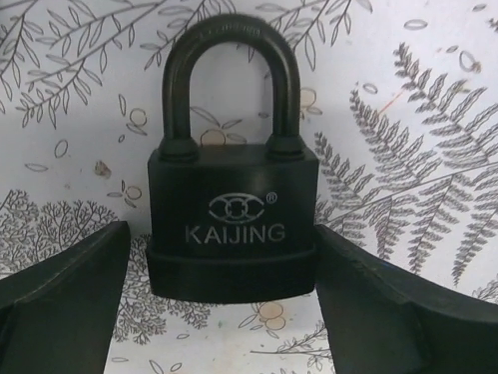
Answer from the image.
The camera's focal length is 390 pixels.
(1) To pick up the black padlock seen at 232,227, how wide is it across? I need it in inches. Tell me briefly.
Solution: Probably around 2.0in.
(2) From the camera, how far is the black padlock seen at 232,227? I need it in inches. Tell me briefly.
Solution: I'd estimate 4.7in.
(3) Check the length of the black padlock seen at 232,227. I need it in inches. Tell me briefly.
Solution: It measures roughly 3.5in.
